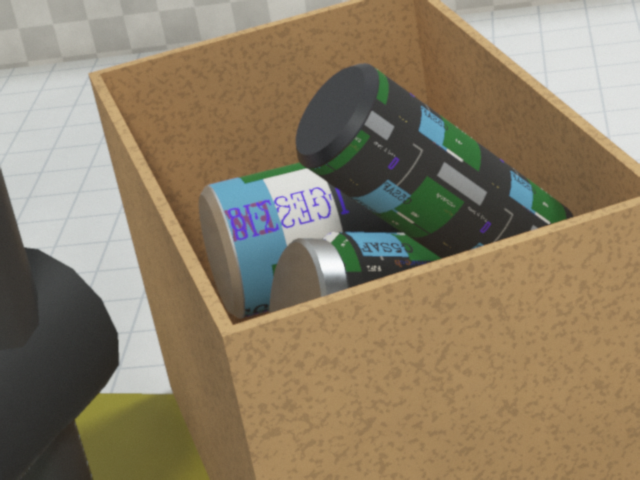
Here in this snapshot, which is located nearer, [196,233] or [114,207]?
[196,233]

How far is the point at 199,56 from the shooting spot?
858 mm

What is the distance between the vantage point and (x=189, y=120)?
87.4 centimetres

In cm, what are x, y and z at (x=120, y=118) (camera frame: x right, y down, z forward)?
(-10.4, -6.3, 78.8)

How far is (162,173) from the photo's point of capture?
884 mm

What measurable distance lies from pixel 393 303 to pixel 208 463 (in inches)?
10.63

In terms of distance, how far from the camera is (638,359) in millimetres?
668

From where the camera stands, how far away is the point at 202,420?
2.625ft

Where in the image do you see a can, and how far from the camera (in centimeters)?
(416, 166), 64.9 centimeters

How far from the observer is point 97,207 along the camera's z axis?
1189mm

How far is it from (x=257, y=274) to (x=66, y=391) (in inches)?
7.03

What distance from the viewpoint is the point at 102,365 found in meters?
0.649

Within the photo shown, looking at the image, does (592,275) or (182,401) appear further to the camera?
(182,401)

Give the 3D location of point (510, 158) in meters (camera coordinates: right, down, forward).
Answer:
(0.101, -0.043, 0.803)

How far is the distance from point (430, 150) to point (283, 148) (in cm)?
26.0

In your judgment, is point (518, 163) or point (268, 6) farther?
point (268, 6)

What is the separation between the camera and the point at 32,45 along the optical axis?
145.4 centimetres

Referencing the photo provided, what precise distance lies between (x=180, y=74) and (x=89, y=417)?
23.1cm
